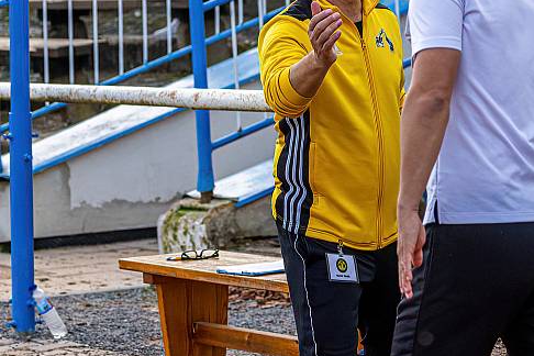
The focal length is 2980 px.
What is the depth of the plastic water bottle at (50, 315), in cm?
1409.4
